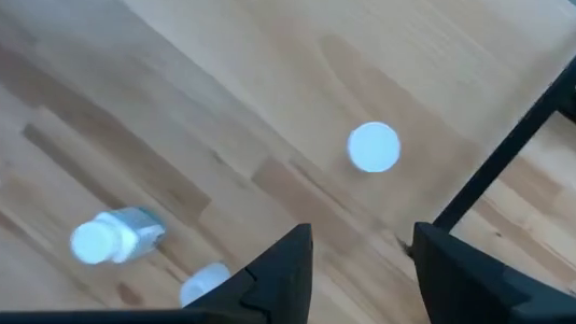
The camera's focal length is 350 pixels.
Is the white cap at x=373, y=140 small enough across to fit a 3.8 cm opening? (yes/no)
yes
Let me know the depth of the white cap at x=373, y=140.
18.1 cm
